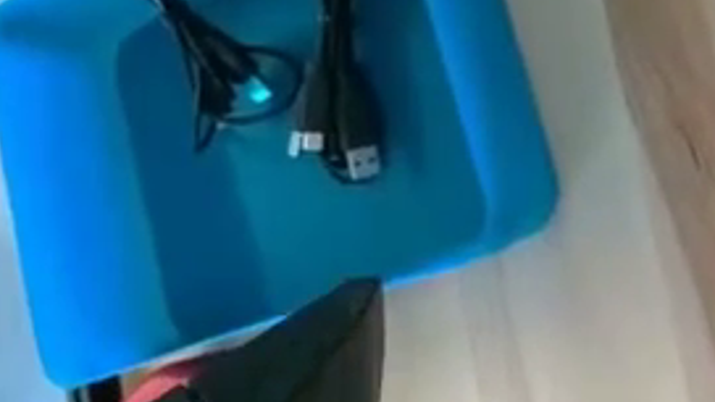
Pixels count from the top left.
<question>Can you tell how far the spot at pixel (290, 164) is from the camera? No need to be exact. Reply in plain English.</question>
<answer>It's 410 mm away.</answer>
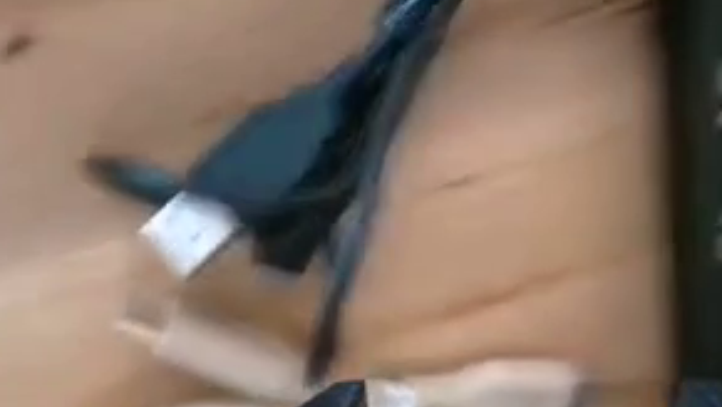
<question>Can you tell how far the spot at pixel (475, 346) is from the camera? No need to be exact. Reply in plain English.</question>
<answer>It's 207 mm away.</answer>
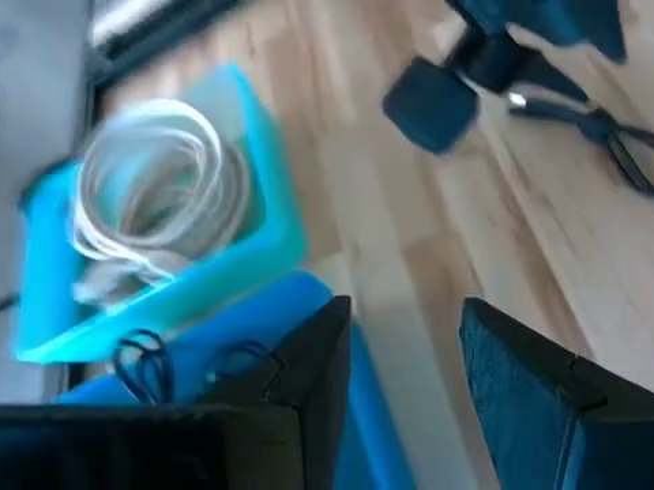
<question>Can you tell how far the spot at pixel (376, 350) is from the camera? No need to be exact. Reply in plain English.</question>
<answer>It's 304 mm away.</answer>
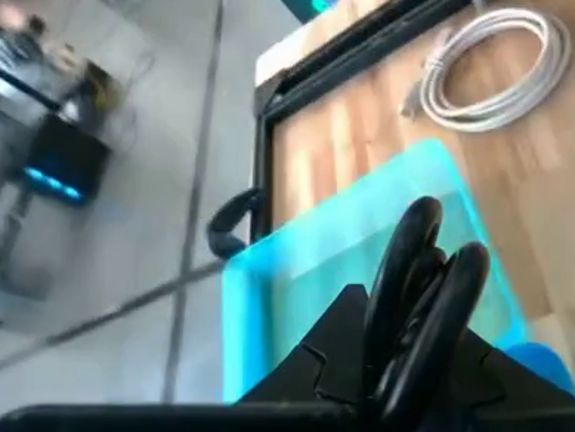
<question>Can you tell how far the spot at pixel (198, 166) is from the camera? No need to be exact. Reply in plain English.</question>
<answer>It's 2681 mm away.</answer>
